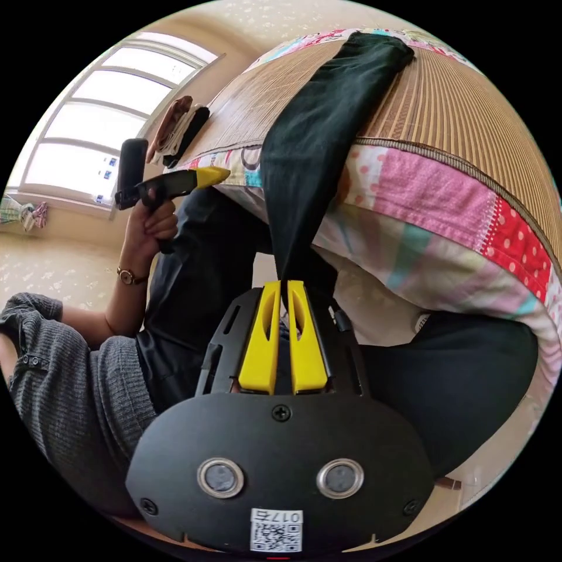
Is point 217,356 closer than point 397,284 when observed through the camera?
Yes

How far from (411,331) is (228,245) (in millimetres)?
779

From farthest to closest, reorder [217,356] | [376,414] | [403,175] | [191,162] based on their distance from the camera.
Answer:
[191,162], [403,175], [217,356], [376,414]

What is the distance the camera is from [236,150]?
0.251m

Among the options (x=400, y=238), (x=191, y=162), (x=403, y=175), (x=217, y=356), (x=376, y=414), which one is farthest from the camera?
(x=191, y=162)

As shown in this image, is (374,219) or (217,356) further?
(374,219)

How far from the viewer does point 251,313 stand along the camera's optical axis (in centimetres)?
9.0

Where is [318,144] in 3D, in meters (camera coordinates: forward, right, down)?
(0.122, 0.037, -0.140)

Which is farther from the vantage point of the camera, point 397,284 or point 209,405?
point 397,284

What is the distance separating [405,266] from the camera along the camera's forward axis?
0.200 metres

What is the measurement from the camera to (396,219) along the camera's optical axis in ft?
0.431

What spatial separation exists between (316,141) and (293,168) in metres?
0.039

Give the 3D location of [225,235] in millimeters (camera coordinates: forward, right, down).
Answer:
(352, -125, -119)

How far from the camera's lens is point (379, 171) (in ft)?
0.383

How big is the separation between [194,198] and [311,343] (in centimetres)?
44.4

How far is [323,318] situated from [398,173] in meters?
0.148

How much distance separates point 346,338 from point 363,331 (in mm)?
778

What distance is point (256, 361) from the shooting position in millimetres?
67

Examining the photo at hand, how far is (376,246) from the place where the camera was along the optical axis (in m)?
0.205

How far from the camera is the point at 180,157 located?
1.790 ft

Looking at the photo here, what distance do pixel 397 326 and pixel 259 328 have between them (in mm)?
774

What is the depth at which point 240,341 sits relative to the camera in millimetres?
75

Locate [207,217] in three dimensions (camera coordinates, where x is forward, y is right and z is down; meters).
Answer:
(0.340, -0.169, -0.163)
